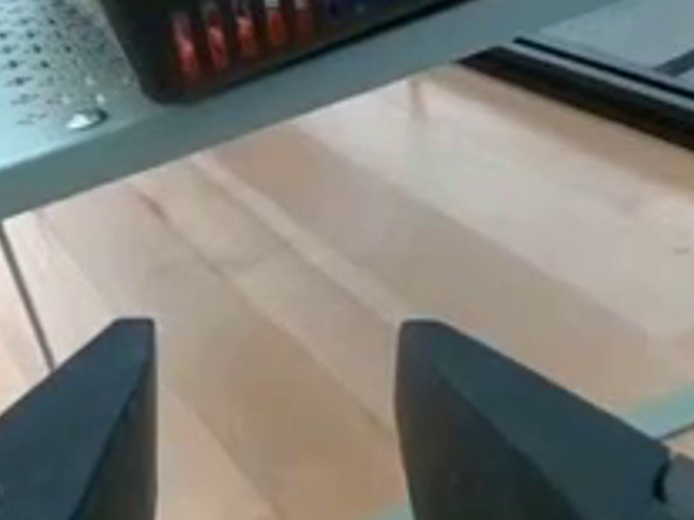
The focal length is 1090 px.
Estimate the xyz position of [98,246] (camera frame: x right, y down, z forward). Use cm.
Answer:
(-12.0, -0.6, 51.6)

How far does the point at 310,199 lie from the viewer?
0.516 metres

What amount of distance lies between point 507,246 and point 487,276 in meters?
0.022

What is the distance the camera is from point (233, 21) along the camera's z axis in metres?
0.228

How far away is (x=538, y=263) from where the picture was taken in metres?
0.437

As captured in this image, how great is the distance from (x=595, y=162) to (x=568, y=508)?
433mm

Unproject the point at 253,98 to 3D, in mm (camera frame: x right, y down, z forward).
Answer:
(-22, -36, 244)

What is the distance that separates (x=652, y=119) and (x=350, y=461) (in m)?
0.241

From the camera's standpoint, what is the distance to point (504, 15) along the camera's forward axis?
261 millimetres

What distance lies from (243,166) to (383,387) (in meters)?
0.203

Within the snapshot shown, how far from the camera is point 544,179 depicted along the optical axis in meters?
0.490

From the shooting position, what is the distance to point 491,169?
1.666ft

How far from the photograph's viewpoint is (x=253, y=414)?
1.285 feet

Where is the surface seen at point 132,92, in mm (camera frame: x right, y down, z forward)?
(-51, -40, 253)

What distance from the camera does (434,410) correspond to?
0.097m

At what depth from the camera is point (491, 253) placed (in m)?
0.450
